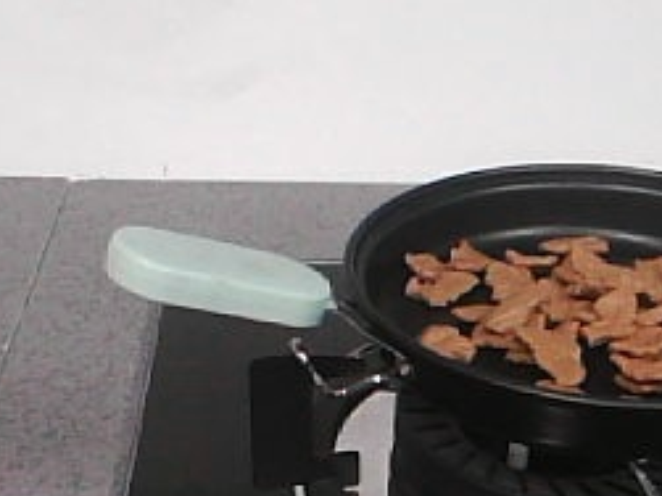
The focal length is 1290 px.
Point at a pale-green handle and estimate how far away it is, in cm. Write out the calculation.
Pixel: (183, 270)
Endpoints: (109, 255), (332, 300)
Size in pixels = √((332 - 109)² + (300 - 255)²) = 227 px
Physical size ≈ 6.2 cm
Distance from the camera = focal length · physical size / size in pixels = 1290 · 6.2 / 227 = 35.2 cm
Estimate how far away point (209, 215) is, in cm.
63.8
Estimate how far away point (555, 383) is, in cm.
38.3
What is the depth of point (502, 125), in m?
0.665
